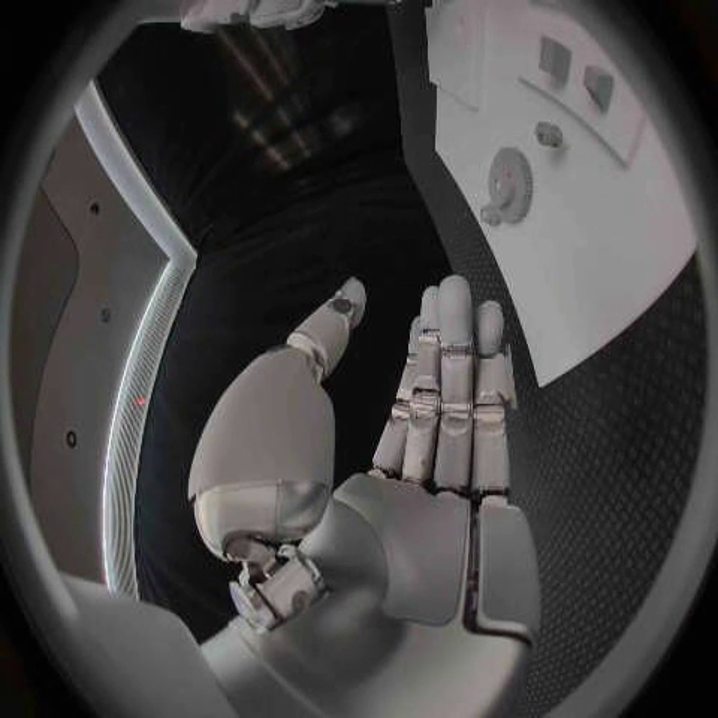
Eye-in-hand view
The range from the camera to the spot at pixel column 199, row 250 is 1694 mm.
The vector from the spot at pixel column 391, row 183 to the spot at pixel column 313, row 150 has a length of 543 mm.
The camera sees the spot at pixel column 313, row 150 at a depth of 1046 mm.
Straight-line distance, the spot at pixel column 219, row 214 to the spot at pixel column 199, row 250: 569 mm.
The spot at pixel column 391, row 183 lies at roughly 1123 mm from the camera.
Looking through the camera, the spot at pixel column 379, row 252 is about 976 mm away.
The 3D distance between the spot at pixel column 340, row 246 and the spot at pixel column 269, row 234 comes to 658 mm.
Relative to the camera, the spot at pixel column 340, row 246 sits at a depth of 1060 mm.
